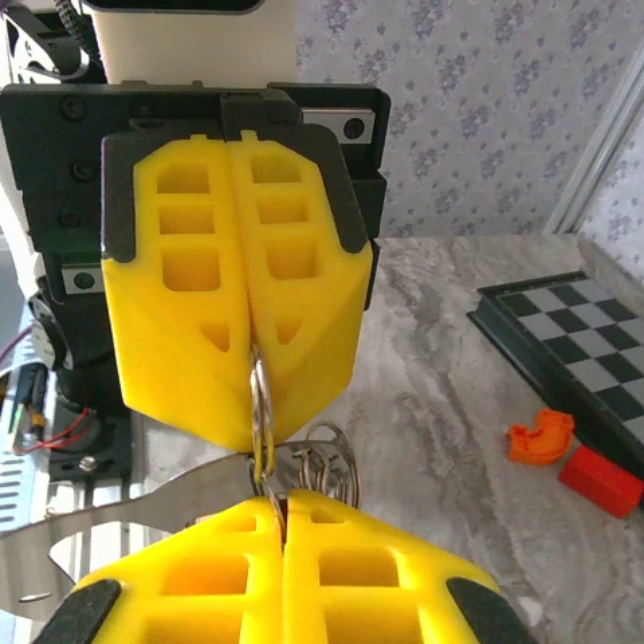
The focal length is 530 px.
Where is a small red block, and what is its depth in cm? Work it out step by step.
Pixel: (595, 476)
Opposite edges: (591, 500), (614, 465)
Span in the image = sqrt((614 - 591)^2 + (500 - 465)^2) = 42 px
Actual span ≈ 3.8 cm
Depth = focal length * actual span / span in the image = 530 * 3.8 / 42 = 48.0 cm
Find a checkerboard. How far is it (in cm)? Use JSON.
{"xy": [601, 368], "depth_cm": 56.5}
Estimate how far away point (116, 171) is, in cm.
10.5
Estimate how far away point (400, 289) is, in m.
0.70
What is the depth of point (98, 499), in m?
0.44
